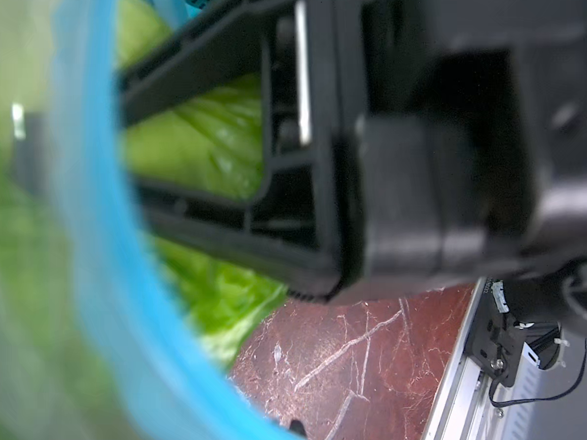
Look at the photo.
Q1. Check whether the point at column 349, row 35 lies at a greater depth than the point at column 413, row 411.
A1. No.

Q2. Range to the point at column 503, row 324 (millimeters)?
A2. 398 millimeters.

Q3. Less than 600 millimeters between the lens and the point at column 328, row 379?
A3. Yes.

